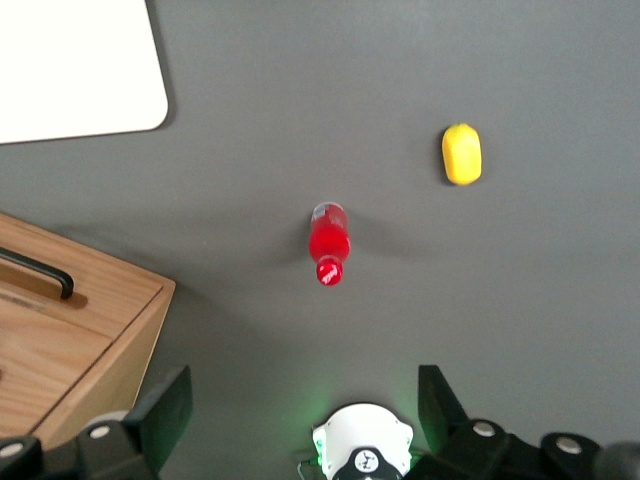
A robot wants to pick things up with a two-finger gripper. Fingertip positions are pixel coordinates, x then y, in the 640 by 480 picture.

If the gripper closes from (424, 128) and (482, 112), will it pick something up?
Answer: No

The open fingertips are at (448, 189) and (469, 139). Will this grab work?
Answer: No

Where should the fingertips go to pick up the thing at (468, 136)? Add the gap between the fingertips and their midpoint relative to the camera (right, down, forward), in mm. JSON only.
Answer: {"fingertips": [[447, 184], [467, 120]], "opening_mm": 90, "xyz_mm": [182, -120, 529]}

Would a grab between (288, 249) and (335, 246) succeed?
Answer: No

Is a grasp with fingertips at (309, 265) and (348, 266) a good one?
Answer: Yes

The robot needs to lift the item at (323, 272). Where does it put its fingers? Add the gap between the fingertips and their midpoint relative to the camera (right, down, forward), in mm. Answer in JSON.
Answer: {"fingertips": [[308, 263], [350, 263]], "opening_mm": 48, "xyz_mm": [5, 26, 435]}

